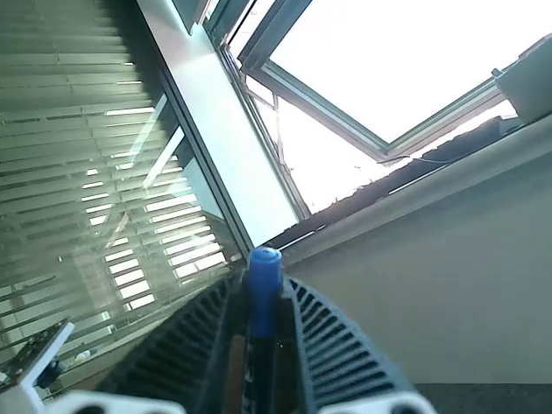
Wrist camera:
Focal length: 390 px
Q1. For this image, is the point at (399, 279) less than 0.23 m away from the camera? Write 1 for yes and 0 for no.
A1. 0

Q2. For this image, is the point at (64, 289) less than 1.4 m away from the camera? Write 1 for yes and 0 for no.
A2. 1

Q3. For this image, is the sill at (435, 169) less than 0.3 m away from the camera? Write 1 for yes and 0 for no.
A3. 0

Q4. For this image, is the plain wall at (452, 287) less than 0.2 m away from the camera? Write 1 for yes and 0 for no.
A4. 0

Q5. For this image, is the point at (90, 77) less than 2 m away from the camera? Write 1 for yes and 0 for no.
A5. 1

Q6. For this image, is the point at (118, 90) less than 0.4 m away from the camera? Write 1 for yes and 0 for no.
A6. 0

